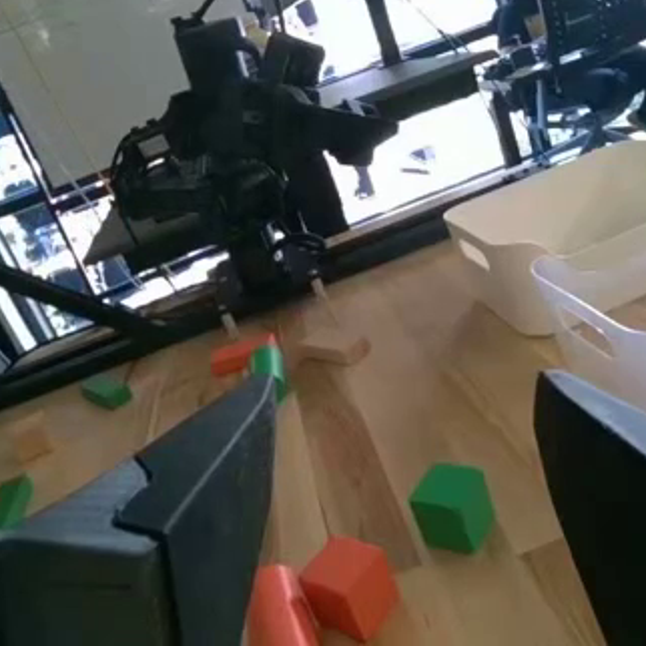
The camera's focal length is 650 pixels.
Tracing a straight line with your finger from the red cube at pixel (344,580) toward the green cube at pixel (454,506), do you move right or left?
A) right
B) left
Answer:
A)
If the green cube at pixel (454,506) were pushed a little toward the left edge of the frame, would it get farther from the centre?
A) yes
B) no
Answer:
B)
